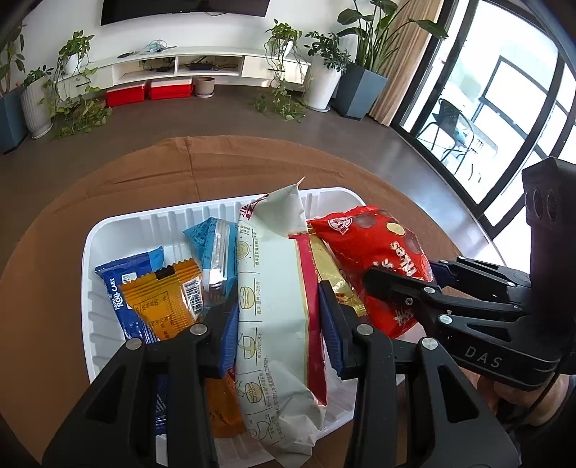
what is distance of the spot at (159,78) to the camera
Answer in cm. 119.9 cm
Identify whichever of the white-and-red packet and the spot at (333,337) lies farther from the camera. the white-and-red packet
